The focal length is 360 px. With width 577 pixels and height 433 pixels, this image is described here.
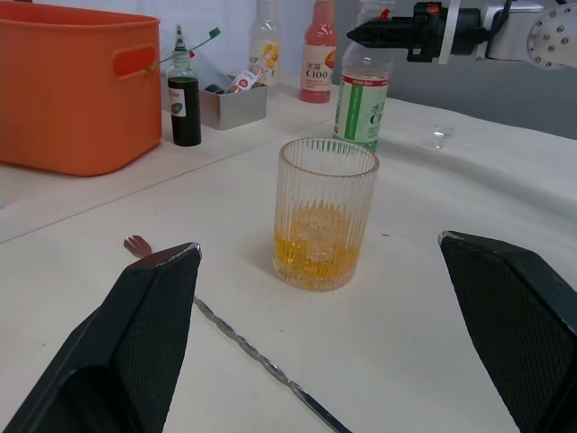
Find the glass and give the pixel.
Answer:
(325, 212)

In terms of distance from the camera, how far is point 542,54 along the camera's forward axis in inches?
13.97

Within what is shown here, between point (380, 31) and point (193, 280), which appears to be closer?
point (193, 280)

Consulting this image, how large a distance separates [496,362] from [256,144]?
1.474 feet

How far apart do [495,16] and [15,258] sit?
0.503 metres

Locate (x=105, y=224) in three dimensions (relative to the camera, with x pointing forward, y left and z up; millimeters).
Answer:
(315, 162, -7)

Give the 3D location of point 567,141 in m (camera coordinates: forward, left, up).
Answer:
(0.607, -0.487, 0.129)

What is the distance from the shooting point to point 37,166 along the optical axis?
1.208ft

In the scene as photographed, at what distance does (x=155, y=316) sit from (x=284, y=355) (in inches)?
6.21

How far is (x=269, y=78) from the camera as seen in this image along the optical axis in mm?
681

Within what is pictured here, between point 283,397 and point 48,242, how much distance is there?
0.757 ft

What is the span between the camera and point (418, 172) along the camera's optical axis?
0.455 metres

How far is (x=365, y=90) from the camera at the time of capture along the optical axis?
0.433 metres

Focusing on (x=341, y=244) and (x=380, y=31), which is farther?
(x=380, y=31)

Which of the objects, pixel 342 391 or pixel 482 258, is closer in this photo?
pixel 482 258

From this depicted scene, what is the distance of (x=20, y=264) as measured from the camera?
0.264m

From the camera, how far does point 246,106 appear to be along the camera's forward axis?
21.78 inches

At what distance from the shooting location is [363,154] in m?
0.257
